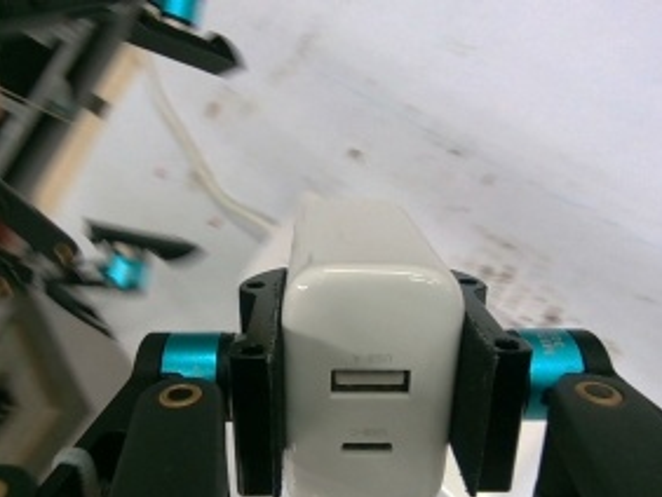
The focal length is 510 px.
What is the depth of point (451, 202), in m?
0.330
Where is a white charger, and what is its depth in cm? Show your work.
Position in the image: (372, 310)
Opposite edges: (285, 357), (456, 357)
Apparent size = 456 - 285 = 171 px
Actual size ≈ 2.9 cm
Depth = focal length * actual size / apparent size = 510 * 2.9 / 171 = 8.6 cm
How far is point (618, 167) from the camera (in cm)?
28.3
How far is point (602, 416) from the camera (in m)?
0.066
